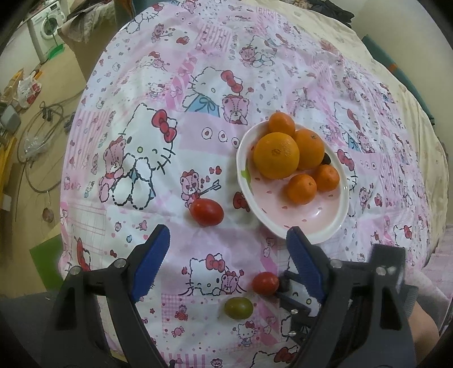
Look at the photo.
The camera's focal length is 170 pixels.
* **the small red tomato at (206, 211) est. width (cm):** 3.8
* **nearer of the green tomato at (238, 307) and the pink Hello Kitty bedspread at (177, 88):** green tomato
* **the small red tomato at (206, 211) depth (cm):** 18.5
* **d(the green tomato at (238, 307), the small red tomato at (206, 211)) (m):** 0.115
